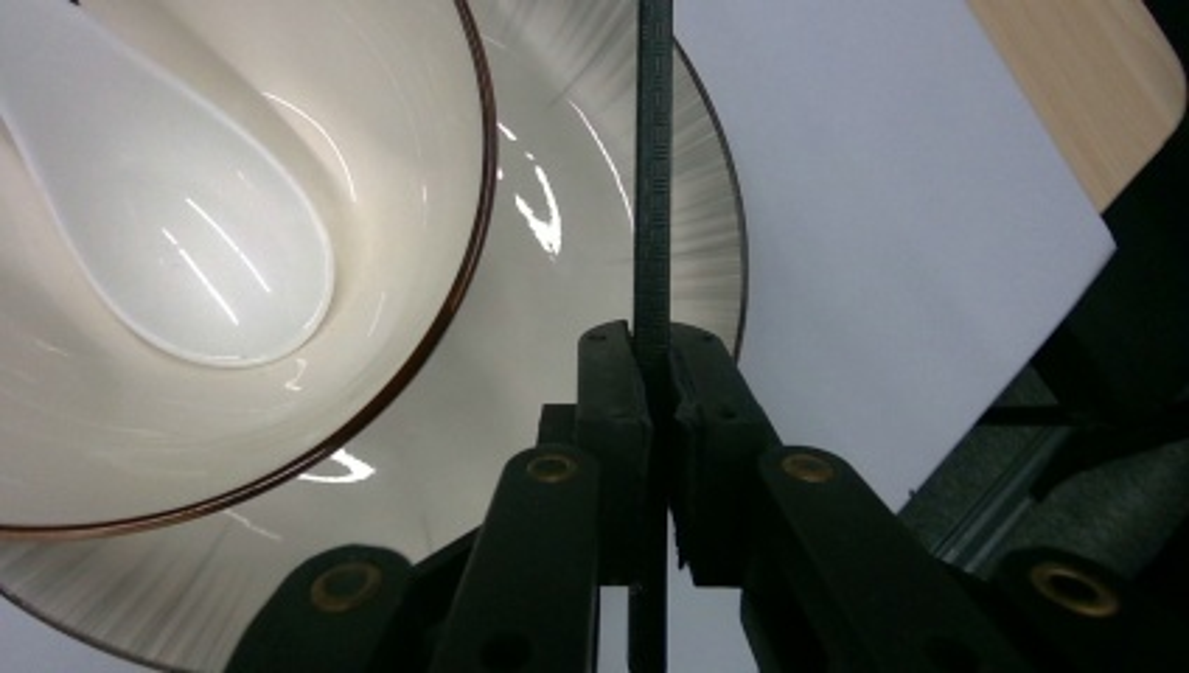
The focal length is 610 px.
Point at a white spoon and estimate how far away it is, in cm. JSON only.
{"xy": [180, 239], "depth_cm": 12.2}
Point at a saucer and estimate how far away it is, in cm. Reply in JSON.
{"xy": [531, 321], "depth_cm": 16.1}
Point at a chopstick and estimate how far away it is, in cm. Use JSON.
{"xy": [651, 169], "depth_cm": 8.6}
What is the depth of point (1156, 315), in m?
0.55
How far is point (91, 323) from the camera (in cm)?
12.5
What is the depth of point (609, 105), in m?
0.16
